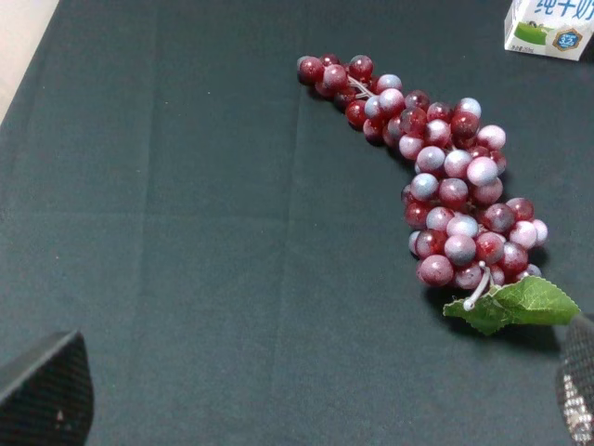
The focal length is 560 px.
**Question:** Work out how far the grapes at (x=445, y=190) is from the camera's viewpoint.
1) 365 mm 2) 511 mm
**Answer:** 1

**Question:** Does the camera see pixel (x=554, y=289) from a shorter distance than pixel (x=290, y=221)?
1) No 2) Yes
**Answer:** 2

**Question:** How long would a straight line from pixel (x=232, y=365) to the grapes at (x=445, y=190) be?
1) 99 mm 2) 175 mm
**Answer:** 2

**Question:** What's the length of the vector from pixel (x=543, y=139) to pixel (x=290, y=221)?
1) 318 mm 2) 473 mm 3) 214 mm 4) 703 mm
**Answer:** 3

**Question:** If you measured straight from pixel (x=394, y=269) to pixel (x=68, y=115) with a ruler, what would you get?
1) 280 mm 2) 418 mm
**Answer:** 1

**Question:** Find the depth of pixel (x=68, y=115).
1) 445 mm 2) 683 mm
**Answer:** 1

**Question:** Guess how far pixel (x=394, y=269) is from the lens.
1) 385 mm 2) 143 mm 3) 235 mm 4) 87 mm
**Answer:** 1

